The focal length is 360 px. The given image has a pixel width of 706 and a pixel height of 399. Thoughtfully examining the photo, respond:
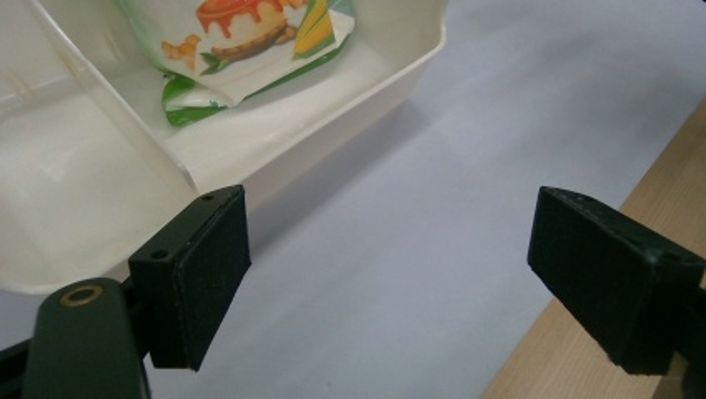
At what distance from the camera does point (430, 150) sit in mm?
228

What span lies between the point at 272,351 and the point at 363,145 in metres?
0.125

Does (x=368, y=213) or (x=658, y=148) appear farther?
(x=658, y=148)

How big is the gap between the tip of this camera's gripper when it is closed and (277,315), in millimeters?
86

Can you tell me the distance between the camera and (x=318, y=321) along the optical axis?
169mm

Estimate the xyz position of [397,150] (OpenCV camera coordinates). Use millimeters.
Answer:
(28, -30, 223)

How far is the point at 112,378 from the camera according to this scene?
0.048 meters

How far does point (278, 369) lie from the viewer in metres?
0.157

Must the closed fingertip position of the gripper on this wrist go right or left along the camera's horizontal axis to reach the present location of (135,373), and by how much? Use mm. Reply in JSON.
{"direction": "left", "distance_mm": 40}

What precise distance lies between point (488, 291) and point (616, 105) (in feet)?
0.673

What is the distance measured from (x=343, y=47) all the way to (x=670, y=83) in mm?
284

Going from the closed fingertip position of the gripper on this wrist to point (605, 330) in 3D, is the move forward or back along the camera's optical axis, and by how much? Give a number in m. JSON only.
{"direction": "back", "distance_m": 0.039}

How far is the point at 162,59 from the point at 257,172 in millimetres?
102

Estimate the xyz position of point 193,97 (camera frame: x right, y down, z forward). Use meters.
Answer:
(-0.091, -0.059, 0.207)

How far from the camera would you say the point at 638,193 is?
0.244 m

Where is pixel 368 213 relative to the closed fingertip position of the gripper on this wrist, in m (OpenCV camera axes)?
(-0.001, 0.002, 0.087)

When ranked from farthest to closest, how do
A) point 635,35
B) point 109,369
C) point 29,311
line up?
point 635,35, point 29,311, point 109,369

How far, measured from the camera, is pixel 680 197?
250 mm

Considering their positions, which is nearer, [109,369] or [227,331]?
[109,369]

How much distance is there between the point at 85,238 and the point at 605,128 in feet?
1.105

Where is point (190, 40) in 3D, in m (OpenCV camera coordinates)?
(-0.082, -0.081, 0.184)

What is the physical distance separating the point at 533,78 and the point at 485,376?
0.222 meters

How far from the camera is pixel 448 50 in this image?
0.276m

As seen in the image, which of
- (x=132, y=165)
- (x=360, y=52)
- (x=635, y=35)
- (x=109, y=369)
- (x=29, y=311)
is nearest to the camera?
(x=109, y=369)

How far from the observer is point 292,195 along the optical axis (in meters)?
0.197

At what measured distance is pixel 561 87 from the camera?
0.917 ft

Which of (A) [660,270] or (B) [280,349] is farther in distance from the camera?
(B) [280,349]
